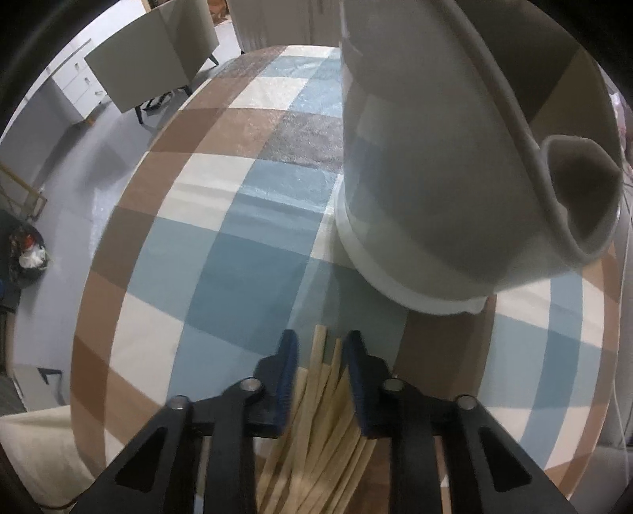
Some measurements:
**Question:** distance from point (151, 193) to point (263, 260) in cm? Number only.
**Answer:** 12.4

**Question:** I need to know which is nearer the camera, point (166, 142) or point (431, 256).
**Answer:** point (431, 256)

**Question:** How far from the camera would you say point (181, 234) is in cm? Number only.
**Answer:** 14.7

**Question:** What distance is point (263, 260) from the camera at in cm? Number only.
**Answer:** 14.1

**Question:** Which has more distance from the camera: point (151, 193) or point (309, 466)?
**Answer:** point (151, 193)

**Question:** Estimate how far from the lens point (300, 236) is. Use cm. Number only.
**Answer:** 14.5

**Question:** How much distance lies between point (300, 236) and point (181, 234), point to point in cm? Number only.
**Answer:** 8.5

